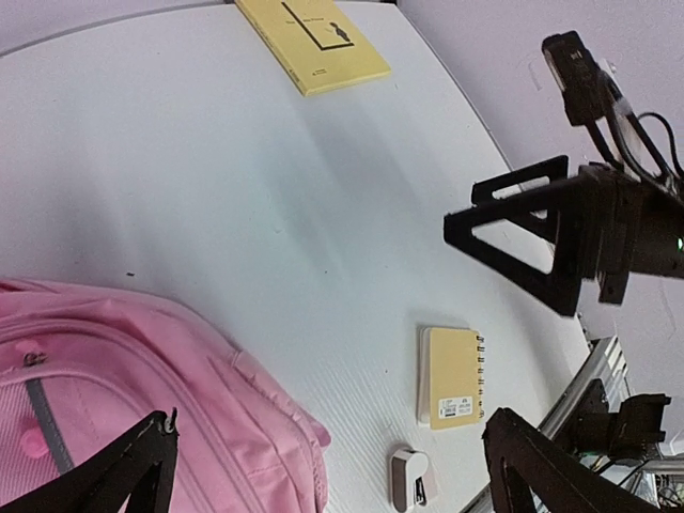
left/right distance from the fingertips to the bag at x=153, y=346
[metres] Round it.
=> left 0.13 m
Robot self-check: advance 0.059 m in gripper direction; still short of the bag? (yes/no)
=> yes
